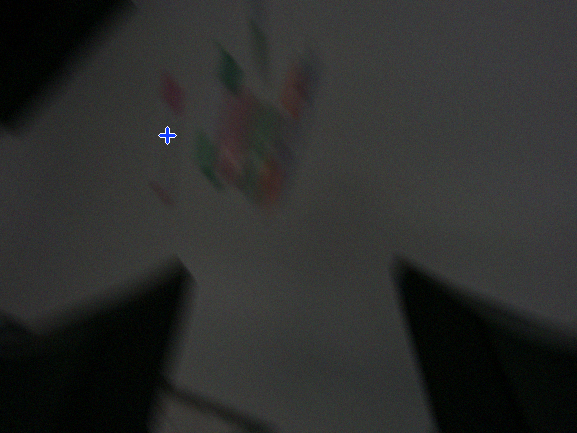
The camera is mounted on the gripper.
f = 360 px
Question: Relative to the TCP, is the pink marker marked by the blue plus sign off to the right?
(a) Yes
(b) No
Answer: (b) No

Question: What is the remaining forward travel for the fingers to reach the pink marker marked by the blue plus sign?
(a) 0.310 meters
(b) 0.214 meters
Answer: (b) 0.214 meters

